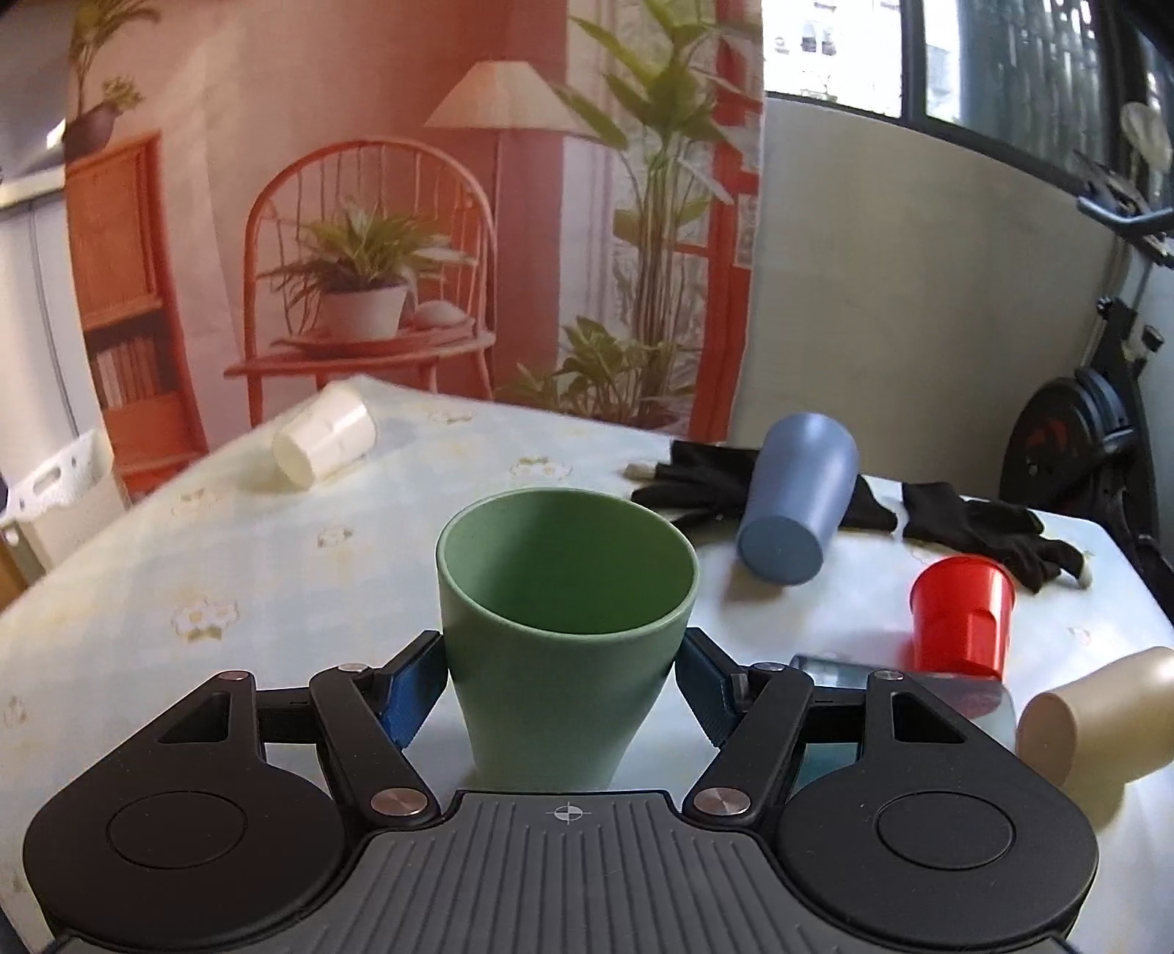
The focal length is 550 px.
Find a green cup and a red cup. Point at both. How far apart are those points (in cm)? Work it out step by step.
Green cup: pixel (568, 645), depth ≈ 10.0 cm
Red cup: pixel (961, 617), depth ≈ 20.5 cm
Offset across the image ≈ 19.0 cm
Depth offset = 20.5 - 10.0 = 10.5 cm
Total distance = √(offset across the image² + depth offset²) = √(19.0² + 10.5²) = 21.7 cm
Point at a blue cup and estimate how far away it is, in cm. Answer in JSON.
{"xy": [800, 505], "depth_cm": 28.3}
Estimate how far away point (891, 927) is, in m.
0.03
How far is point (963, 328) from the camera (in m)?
1.03
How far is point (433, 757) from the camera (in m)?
0.21
